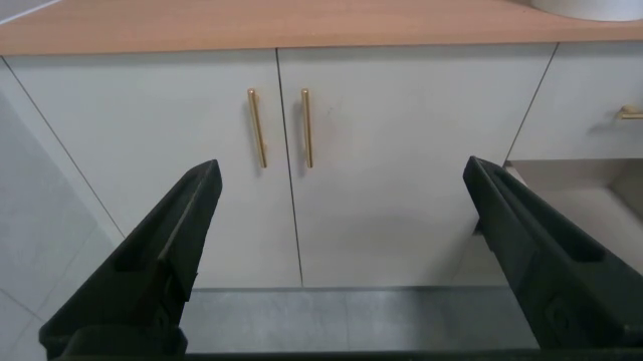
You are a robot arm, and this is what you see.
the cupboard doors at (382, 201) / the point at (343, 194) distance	8 centimetres
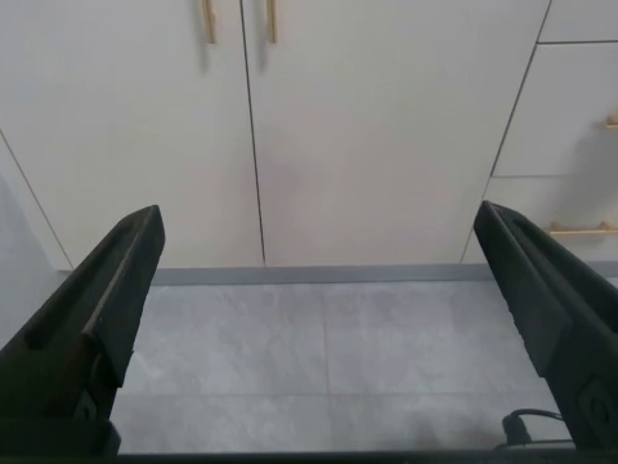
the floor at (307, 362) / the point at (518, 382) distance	39 centimetres
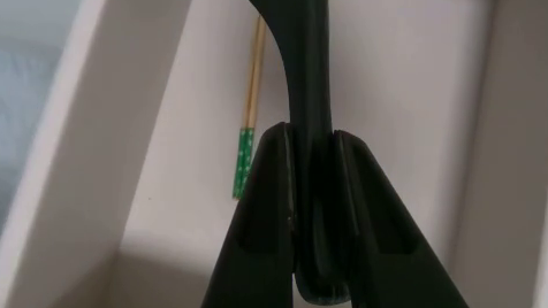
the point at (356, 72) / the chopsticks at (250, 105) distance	12 centimetres
